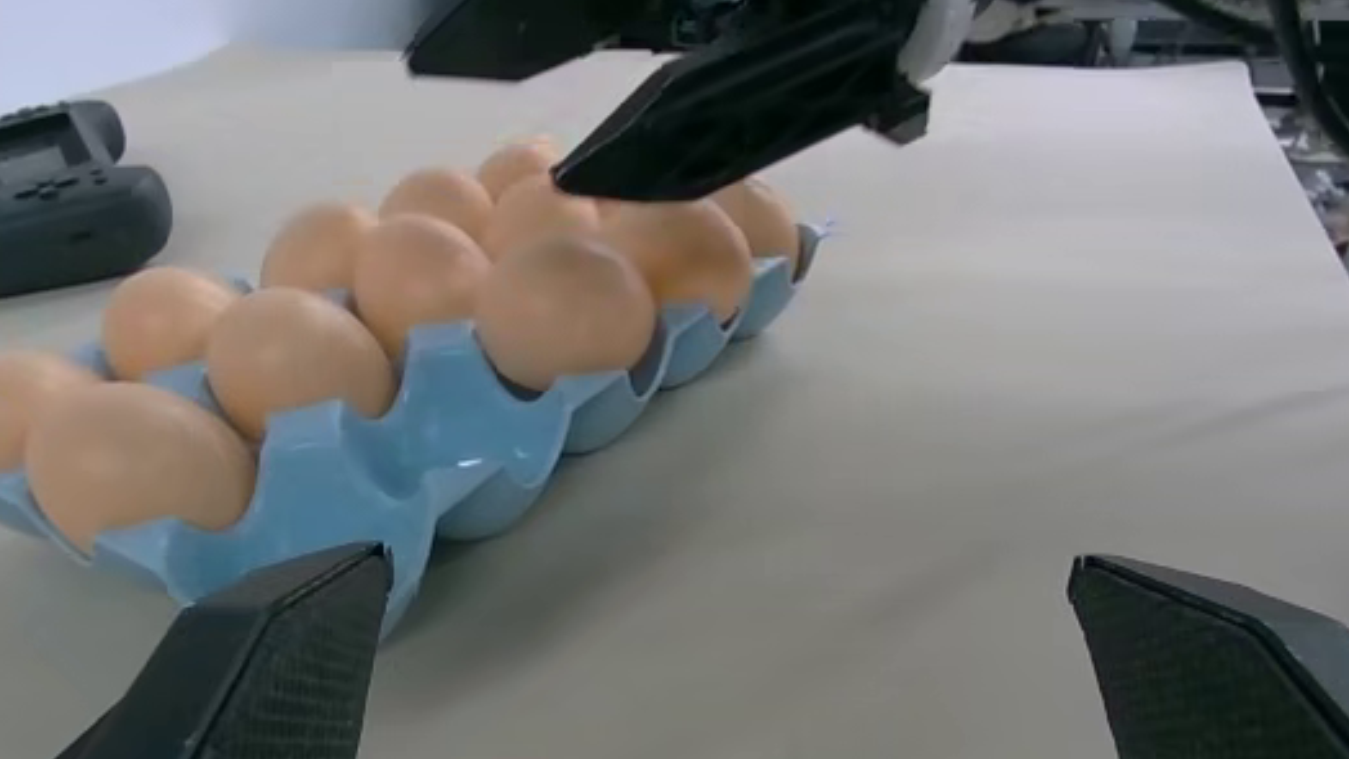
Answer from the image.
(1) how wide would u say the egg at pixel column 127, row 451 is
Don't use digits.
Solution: three centimetres
